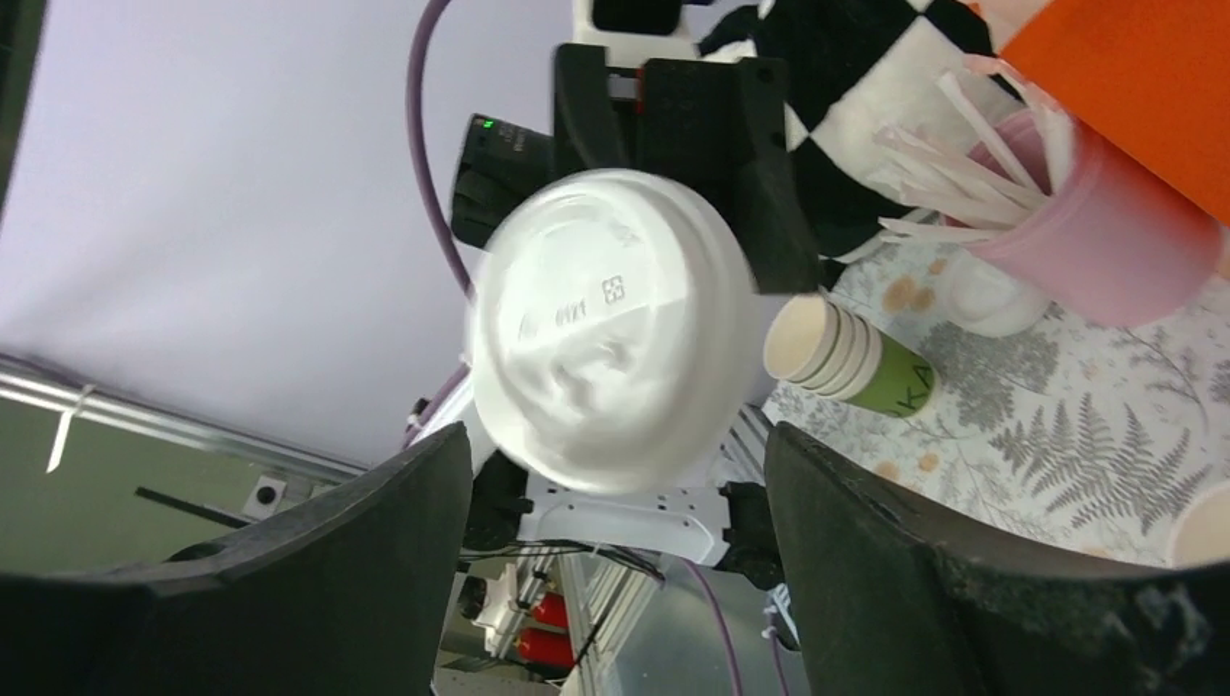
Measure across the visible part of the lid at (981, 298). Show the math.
Physical span ≈ 9.1 cm
Opposite edges: (942, 278), (1032, 325)
Span in the image = sqrt((1032 - 942)^2 + (325 - 278)^2) = 102 px
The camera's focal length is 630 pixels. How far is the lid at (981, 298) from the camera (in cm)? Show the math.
Distance from the camera = focal length * physical span / span in the image = 630 * 9.1 / 102 = 56.2 cm
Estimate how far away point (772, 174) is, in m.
0.236
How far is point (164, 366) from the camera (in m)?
0.770
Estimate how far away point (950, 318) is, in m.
0.585
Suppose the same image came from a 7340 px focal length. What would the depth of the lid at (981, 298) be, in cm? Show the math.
Distance from the camera = focal length * physical span / span in the image = 7340 * 9.1 / 102 = 654.8 cm
